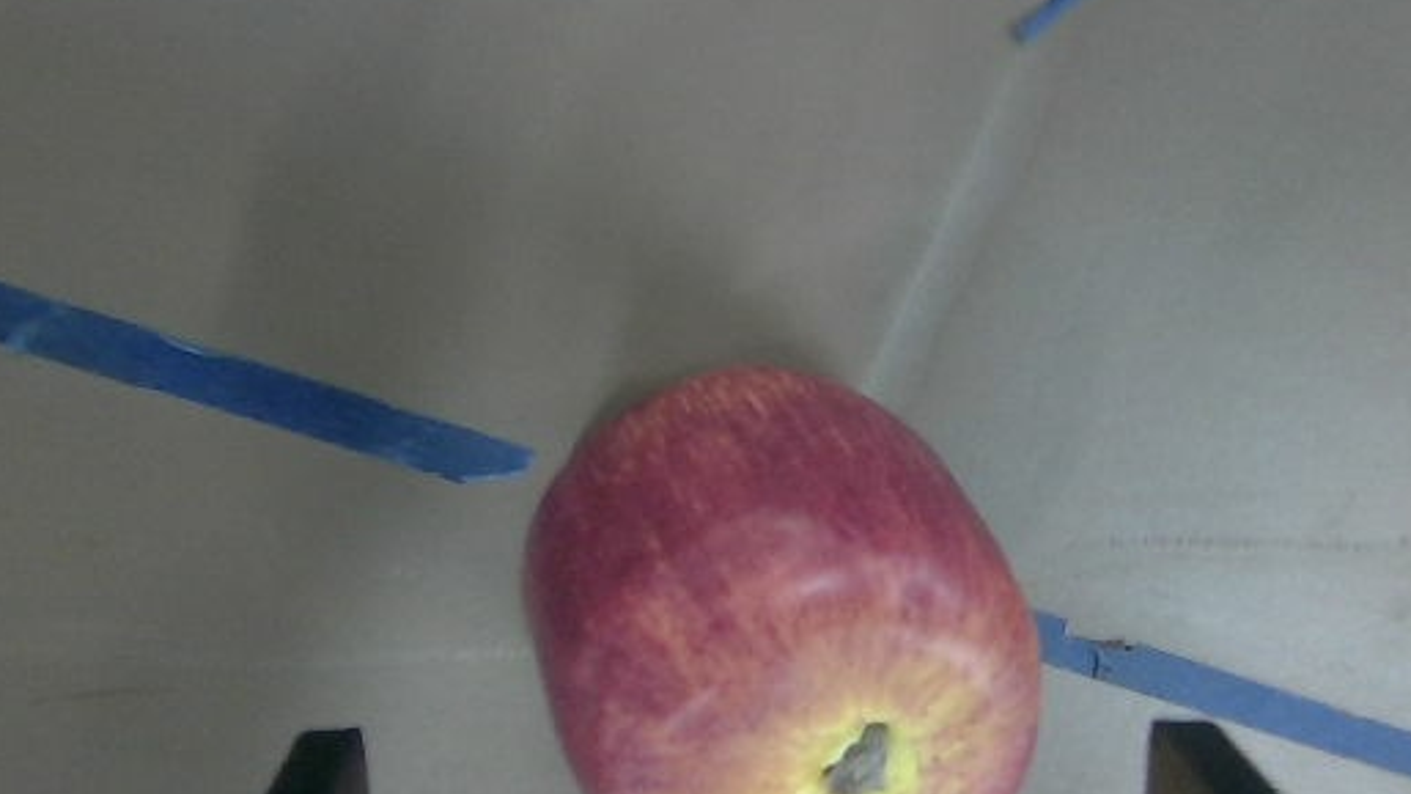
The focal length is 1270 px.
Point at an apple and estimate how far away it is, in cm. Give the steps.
Pixel: (786, 633)
Opposite edges: (567, 754), (991, 541)
Span in the image = √((991 - 567)² + (754 - 541)²) = 474 px
True span ≈ 6.9 cm
Depth = focal length × true span / span in the image = 1270 × 6.9 / 474 = 18.5 cm
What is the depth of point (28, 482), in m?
0.210
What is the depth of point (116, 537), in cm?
21.4
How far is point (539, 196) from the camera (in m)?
0.207
